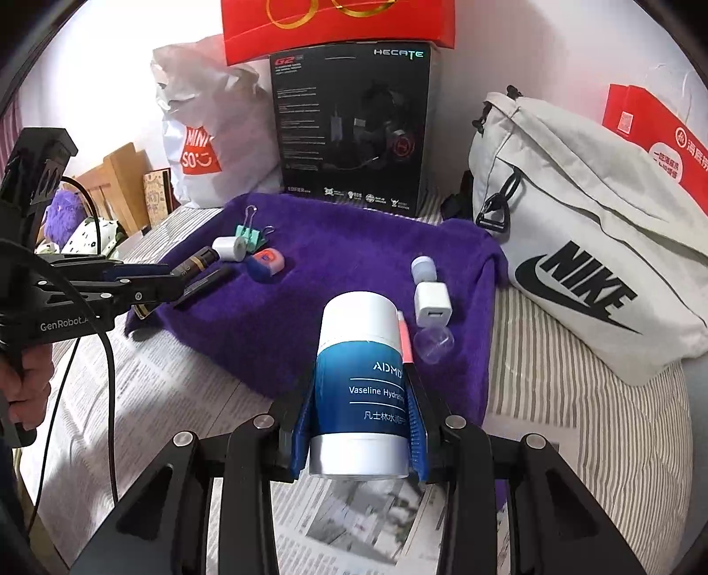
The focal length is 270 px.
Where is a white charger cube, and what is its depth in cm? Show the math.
Pixel: (433, 308)
Opposite edges: (414, 305), (450, 303)
Size in pixels = √((450 − 414)² + (305 − 303)²) = 36 px
True size ≈ 2.9 cm
Depth = focal length × true size ÷ size in pixels = 270 × 2.9 ÷ 36 = 21.8 cm
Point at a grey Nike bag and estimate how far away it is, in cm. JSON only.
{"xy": [549, 194], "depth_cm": 18.5}
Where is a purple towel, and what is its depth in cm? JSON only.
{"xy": [259, 330], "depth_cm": 22.6}
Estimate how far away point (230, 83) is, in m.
0.246
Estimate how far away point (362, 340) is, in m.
0.100
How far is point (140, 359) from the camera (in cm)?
20.4
